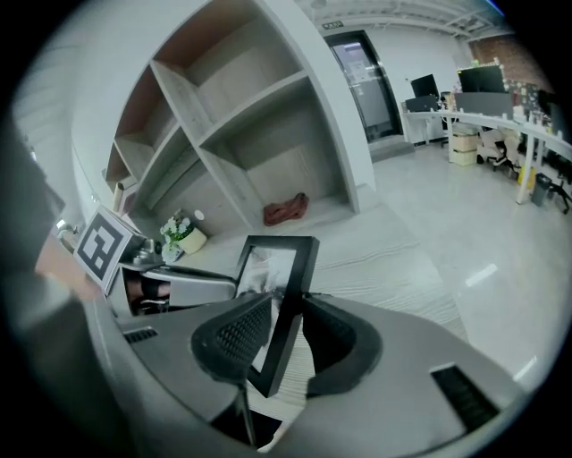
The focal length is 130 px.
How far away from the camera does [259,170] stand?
37.8cm

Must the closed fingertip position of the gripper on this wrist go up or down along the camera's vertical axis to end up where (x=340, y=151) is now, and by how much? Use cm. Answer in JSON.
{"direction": "up", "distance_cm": 18.4}

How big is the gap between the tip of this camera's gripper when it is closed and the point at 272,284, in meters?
0.023

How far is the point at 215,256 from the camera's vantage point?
16.06 inches

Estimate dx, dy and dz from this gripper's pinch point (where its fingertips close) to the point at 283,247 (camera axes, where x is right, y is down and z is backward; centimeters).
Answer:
(0.4, -3.1, -2.9)

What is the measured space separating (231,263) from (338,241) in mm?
271

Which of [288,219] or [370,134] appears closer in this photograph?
[288,219]

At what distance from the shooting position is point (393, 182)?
153.0cm

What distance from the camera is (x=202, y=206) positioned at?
49.2cm

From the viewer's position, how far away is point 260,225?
38.4cm

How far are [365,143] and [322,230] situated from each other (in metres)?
0.266

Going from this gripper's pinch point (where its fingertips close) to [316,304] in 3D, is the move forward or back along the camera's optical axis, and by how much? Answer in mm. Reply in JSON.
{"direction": "back", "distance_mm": 21}

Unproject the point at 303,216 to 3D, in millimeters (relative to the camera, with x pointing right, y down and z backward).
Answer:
(46, -24, -355)

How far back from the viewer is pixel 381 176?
1.768 m

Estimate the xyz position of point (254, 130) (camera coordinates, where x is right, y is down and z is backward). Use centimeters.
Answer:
(-8.5, -25.6, -31.0)

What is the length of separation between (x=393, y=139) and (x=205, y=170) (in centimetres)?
357.6

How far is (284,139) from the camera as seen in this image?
1.046 feet

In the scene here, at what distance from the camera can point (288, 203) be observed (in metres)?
0.396

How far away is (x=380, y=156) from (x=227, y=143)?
9.944 ft

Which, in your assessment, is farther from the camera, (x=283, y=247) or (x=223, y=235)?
(x=223, y=235)

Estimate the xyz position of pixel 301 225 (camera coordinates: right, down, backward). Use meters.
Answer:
(0.038, 0.000, -0.329)

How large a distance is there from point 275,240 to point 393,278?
161 millimetres

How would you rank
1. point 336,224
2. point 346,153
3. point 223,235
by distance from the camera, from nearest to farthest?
point 346,153 → point 336,224 → point 223,235

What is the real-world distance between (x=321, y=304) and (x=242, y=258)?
0.375 feet

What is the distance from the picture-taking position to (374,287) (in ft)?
0.479

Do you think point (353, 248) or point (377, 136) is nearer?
point (353, 248)

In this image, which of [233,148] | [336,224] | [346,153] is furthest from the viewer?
[233,148]
